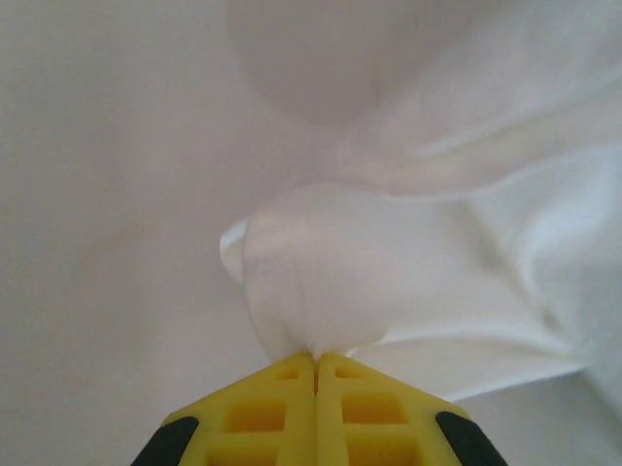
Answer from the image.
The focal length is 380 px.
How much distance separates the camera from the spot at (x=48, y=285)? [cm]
22.5 centimetres
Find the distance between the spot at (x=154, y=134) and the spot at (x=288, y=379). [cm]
22.3 centimetres
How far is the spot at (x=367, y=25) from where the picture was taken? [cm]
28.0 centimetres
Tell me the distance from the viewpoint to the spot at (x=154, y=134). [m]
0.255 metres
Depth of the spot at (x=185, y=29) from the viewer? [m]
0.281 metres
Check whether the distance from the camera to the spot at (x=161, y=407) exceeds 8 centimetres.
yes
